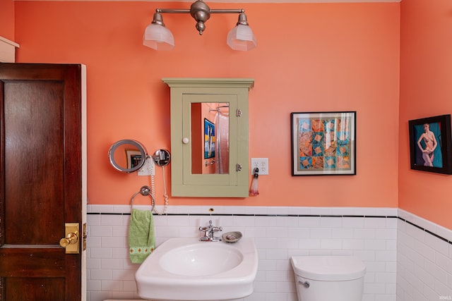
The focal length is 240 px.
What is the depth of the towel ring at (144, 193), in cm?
156.8
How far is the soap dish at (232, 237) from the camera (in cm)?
147.9
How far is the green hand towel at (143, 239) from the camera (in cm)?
152.8
